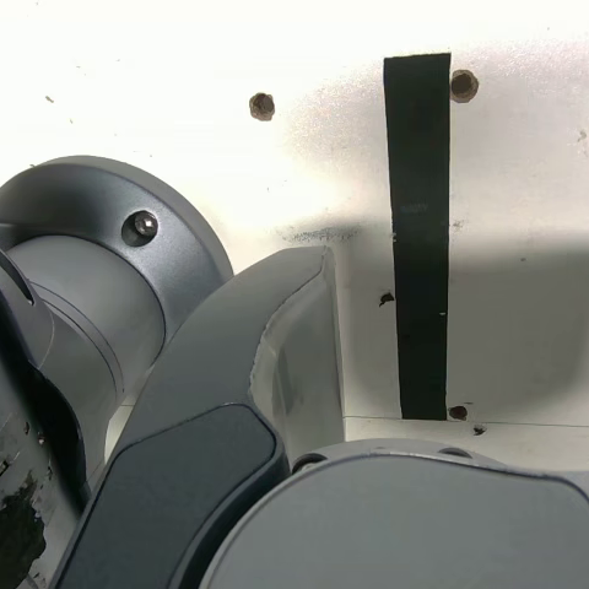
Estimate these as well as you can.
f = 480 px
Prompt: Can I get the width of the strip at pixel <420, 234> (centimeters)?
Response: 2.0 cm.

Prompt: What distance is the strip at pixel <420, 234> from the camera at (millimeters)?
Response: 173 mm.

